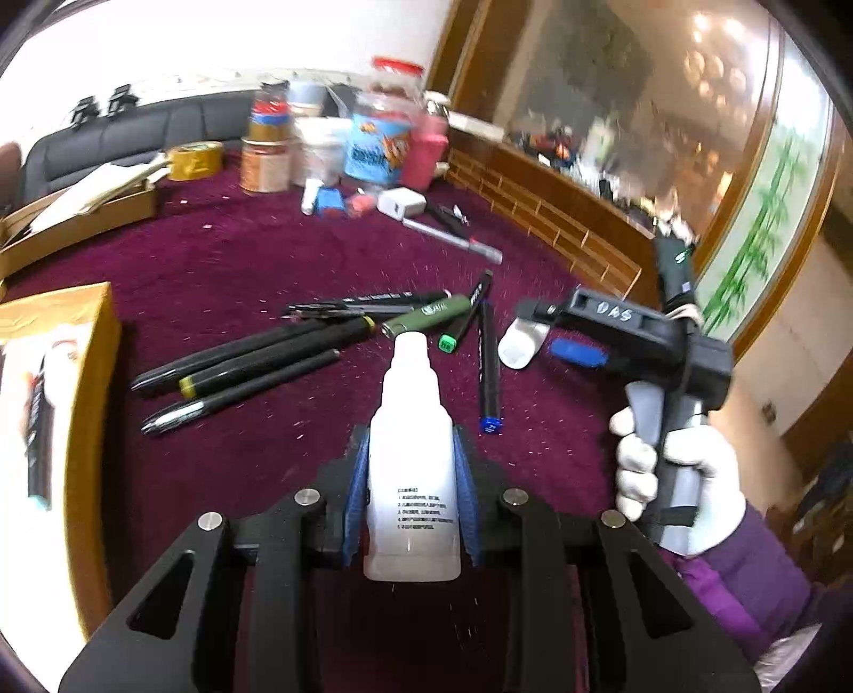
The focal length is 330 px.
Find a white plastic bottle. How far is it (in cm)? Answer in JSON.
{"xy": [413, 523], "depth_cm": 8.8}
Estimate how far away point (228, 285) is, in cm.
25.0
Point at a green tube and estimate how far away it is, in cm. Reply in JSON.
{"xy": [445, 309], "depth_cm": 26.6}
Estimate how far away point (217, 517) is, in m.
0.062
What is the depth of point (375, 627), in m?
0.112
